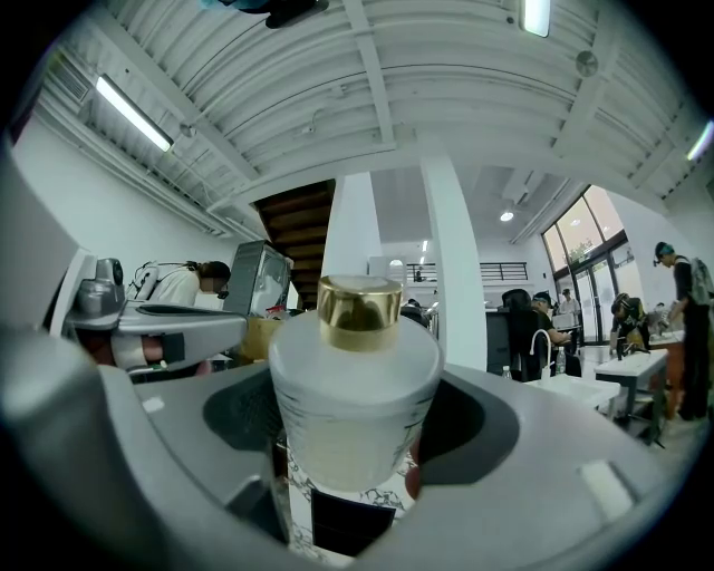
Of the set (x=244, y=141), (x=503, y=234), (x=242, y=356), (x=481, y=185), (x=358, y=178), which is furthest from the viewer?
(x=503, y=234)

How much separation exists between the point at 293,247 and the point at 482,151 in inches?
107.06

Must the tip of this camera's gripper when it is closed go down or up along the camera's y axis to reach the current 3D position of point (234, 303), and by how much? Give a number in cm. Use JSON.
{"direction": "down", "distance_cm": 18.2}

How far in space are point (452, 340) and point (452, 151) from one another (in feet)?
5.245

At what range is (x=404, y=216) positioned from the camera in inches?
223.02

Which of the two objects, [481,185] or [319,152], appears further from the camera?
[481,185]

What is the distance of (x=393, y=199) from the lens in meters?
5.035

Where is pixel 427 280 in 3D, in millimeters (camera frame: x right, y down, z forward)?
(2405, -45, 5572)

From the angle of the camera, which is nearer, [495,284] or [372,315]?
[372,315]

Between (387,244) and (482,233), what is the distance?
3570mm

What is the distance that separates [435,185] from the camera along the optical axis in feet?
3.310

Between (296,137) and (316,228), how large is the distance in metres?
1.190

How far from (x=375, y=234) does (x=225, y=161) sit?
260.7 cm

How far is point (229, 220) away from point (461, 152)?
126.67 inches

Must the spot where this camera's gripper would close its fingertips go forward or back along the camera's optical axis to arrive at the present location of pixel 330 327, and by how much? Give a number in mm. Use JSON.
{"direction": "back", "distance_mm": 49}

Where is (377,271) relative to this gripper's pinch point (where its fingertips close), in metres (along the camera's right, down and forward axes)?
(0.284, -0.196, 2.237)

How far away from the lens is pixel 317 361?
0.054m

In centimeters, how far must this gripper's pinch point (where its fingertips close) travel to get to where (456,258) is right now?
94.0

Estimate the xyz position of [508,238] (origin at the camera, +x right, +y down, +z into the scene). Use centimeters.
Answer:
(548.2, -159.4, 488.8)

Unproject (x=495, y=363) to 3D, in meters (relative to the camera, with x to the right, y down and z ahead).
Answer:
(1.018, 0.600, 0.976)

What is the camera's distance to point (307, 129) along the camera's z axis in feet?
4.013

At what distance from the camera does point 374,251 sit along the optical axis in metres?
3.040

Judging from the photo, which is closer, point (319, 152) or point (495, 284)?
point (319, 152)

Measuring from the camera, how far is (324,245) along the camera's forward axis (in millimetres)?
2470

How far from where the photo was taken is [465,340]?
0.726m

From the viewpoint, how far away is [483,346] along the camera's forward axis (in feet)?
2.266

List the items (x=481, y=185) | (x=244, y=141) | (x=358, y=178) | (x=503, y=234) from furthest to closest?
(x=503, y=234), (x=481, y=185), (x=358, y=178), (x=244, y=141)
